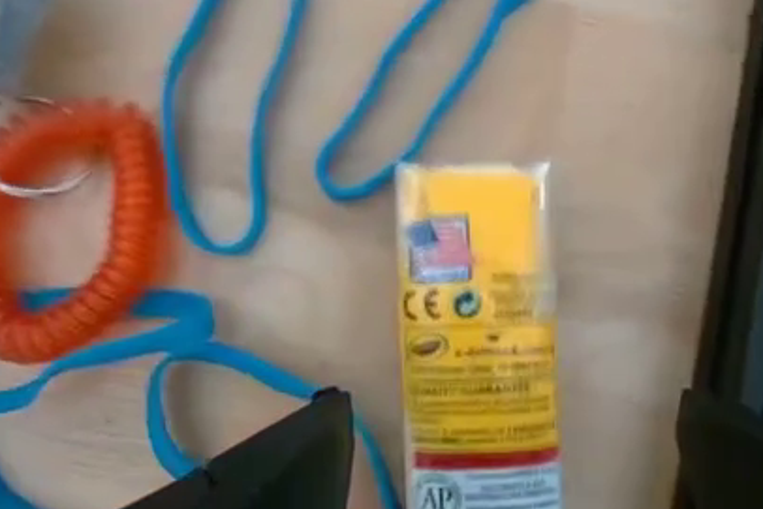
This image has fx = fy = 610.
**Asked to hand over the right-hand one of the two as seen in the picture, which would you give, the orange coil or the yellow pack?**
The yellow pack.

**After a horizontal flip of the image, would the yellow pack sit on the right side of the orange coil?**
No.

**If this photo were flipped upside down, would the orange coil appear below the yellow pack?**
Yes.

